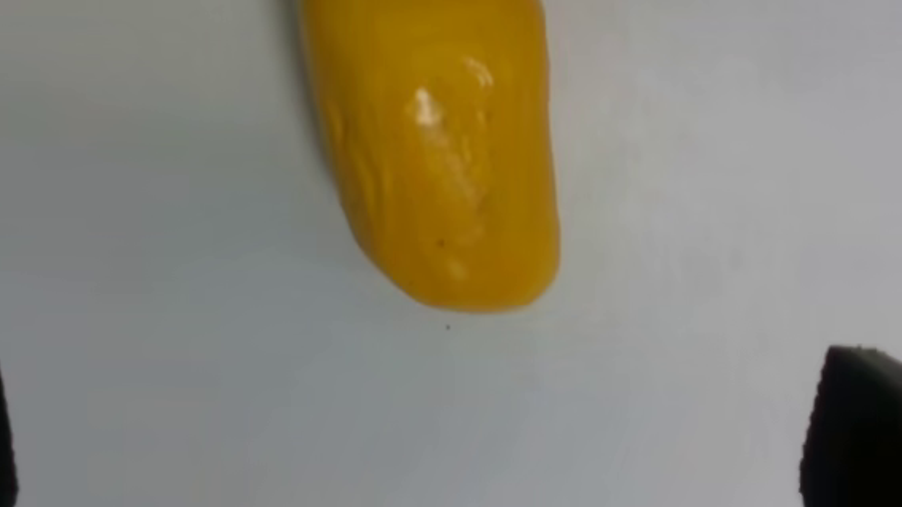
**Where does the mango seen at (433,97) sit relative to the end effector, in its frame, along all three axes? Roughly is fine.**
right 0 in / up 0 in / forward 5 in

